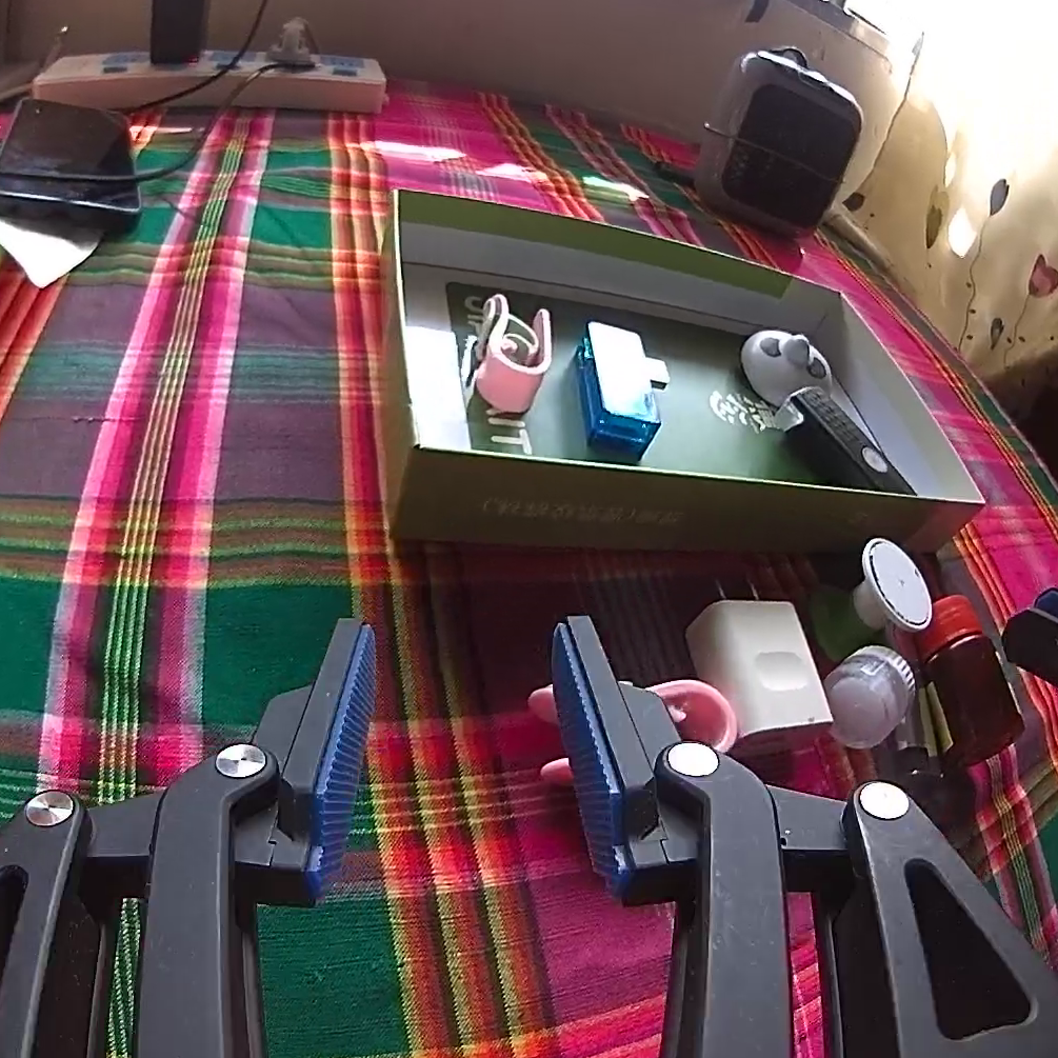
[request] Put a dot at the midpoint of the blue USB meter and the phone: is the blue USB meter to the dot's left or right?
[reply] right
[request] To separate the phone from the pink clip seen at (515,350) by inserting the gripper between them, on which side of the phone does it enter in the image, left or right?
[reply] right
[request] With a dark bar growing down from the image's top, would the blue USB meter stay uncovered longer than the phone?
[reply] yes
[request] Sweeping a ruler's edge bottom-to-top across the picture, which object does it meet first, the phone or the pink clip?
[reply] the pink clip
